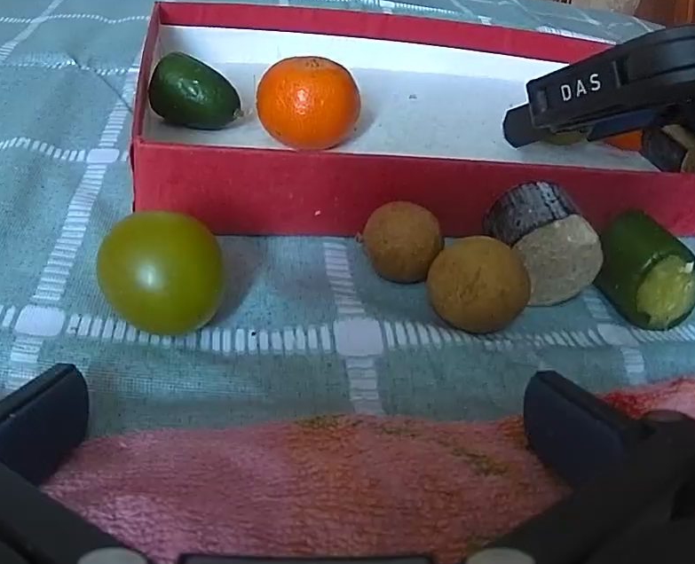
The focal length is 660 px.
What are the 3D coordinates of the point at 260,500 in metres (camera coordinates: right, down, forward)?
(-0.016, 0.042, 0.121)

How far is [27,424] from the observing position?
0.111 meters

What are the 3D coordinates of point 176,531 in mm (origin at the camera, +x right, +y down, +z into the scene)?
(-30, 46, 111)

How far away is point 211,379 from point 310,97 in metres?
0.137

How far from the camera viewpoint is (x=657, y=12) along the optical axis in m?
1.129

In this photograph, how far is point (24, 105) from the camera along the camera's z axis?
0.928ft

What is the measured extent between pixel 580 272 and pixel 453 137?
13.2 cm

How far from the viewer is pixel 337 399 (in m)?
0.173

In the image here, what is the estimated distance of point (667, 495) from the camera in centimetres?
7.9

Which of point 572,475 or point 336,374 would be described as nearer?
point 572,475

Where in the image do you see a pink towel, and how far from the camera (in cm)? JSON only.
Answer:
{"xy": [325, 469], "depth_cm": 13.1}

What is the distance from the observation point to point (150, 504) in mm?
115

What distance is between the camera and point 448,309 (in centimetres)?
19.3

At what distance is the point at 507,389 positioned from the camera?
0.184 m

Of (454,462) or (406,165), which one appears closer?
(454,462)

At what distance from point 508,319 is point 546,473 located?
65mm

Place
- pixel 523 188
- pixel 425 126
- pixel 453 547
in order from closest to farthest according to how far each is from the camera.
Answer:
pixel 453 547, pixel 523 188, pixel 425 126

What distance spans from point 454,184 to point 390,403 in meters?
0.085
